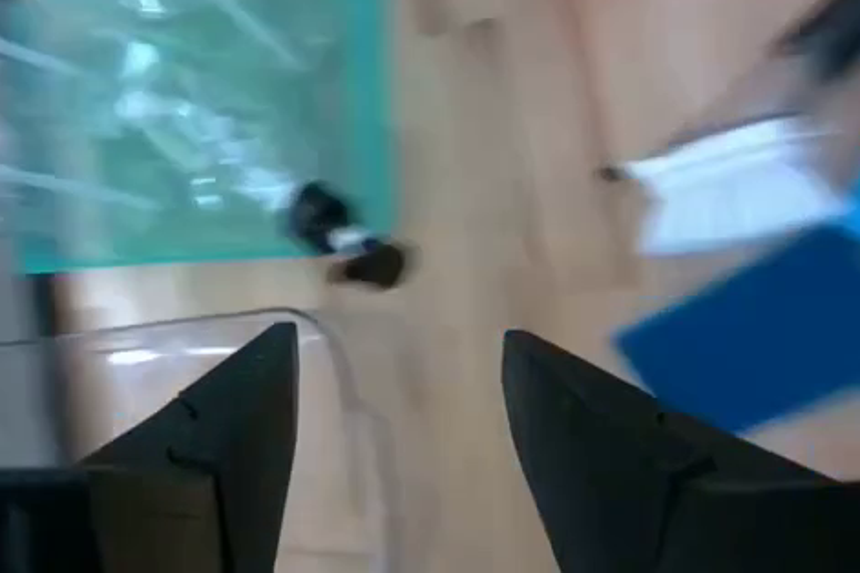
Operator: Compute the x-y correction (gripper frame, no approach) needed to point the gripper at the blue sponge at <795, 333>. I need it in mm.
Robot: In gripper coordinates, pointing the fingers straight at the blue sponge at <795, 333> calls for a shift of 183 mm to the right and 66 mm down.
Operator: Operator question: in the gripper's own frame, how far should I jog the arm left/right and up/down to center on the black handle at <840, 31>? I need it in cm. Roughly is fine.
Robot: It's 19 cm to the right and 6 cm up in the gripper's frame.
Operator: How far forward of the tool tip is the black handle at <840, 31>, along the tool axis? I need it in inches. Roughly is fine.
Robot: The black handle at <840, 31>: 6 in.
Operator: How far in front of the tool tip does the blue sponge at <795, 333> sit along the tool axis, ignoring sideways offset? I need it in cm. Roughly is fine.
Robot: About 13 cm, forward only.
